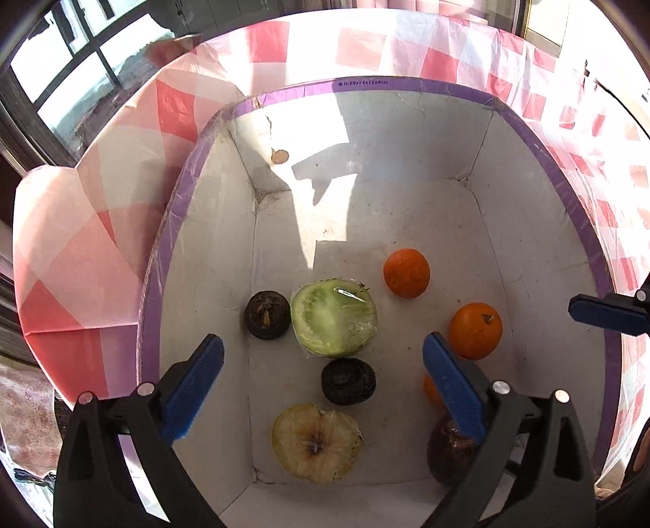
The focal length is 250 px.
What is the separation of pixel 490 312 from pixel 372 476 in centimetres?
16.1

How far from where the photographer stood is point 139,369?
0.09 m

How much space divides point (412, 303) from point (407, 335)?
0.092 feet

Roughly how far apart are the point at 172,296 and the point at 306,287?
97mm

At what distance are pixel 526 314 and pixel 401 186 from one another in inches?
7.08

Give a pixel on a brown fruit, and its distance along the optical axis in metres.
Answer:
(447,455), 0.113 metres

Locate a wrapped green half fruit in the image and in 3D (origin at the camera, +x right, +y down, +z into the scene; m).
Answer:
(333, 317), at (0.007, 0.035, 0.175)

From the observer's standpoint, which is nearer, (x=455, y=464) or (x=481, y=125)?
(x=455, y=464)

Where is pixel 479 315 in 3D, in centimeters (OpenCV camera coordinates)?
(11.4, 3.5, 15.7)

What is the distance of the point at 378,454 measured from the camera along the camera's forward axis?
0.16 m

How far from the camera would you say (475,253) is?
212 mm

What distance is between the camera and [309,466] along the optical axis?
13.5 centimetres

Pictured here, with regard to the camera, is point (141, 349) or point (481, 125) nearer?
point (141, 349)

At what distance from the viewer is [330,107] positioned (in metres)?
0.18

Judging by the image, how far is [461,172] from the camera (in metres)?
0.23

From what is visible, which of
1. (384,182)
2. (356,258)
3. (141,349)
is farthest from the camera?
(384,182)

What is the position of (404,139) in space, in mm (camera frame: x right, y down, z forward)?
(76, -122, 209)

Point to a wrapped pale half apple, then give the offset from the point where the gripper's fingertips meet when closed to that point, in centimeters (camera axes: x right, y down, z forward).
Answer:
[317,443], offset (-0.4, 8.6, 1.2)

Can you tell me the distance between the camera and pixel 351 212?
0.24 metres

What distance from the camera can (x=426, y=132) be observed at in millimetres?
197
